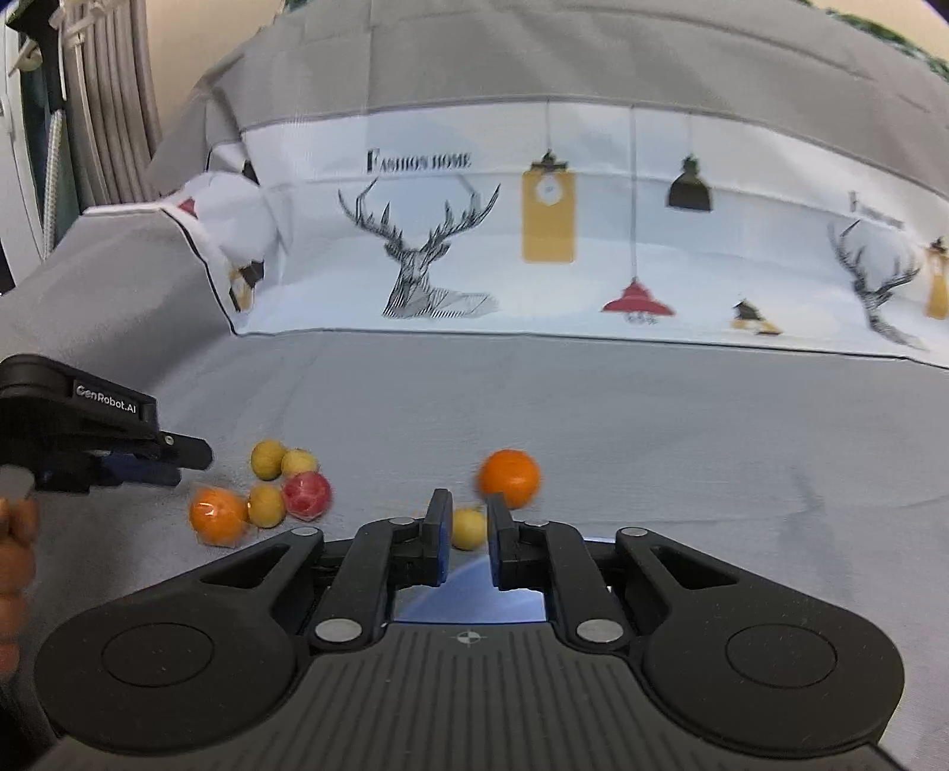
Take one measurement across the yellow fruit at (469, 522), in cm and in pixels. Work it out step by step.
True size ≈ 2.6 cm
Endpoints: (469, 507), (469, 551)
Apparent size = 551 - 507 = 44 px
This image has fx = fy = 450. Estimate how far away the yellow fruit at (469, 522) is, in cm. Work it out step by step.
Depth = focal length · true size / apparent size = 450 · 2.6 / 44 = 26.6 cm
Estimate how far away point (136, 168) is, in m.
0.656
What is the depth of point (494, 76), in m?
0.419
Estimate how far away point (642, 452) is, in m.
0.298
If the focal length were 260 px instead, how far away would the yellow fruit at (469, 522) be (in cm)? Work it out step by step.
Depth = focal length · true size / apparent size = 260 · 2.6 / 44 = 15.4 cm
